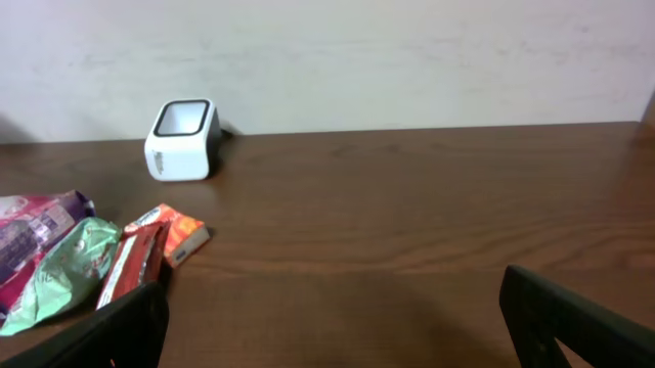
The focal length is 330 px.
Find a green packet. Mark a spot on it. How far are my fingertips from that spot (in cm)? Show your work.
Where the fingertips would meet: at (323, 304), depth ≈ 9.5 cm
Green packet: at (72, 270), depth ≈ 29.9 cm
Forward = object depth - fingertip depth = 29.9 - 9.5 = 20.4 cm
Right of the fingertips ≈ -22.9 cm
Down from the fingertips ≈ 4.5 cm
Distance = sqrt(forward^2 + right^2 + down^2) = sqrt(20.4^2 + (-22.9)^2 + 4.5^2) = 31.0 cm
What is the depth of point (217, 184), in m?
0.472
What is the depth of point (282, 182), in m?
0.470
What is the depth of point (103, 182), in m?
0.493
